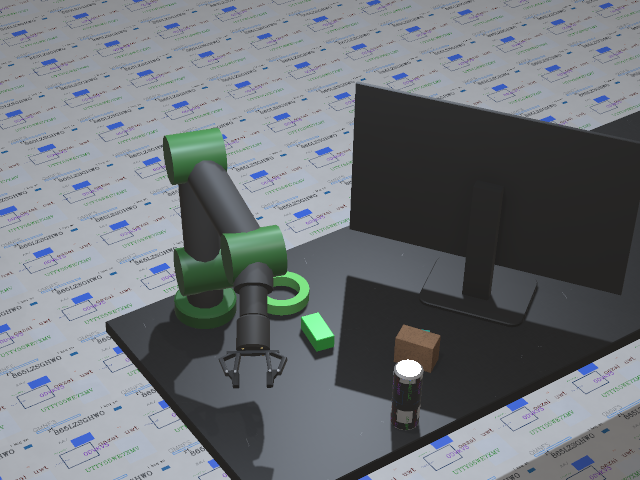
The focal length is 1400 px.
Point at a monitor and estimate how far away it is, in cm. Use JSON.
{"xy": [492, 199], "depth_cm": 272.1}
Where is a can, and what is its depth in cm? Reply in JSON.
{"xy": [406, 394], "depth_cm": 252.0}
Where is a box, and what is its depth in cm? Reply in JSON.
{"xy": [417, 347], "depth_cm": 268.2}
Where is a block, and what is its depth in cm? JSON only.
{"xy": [317, 332], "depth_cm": 274.8}
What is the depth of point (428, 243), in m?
2.87
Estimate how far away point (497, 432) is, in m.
3.60
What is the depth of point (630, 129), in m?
3.42
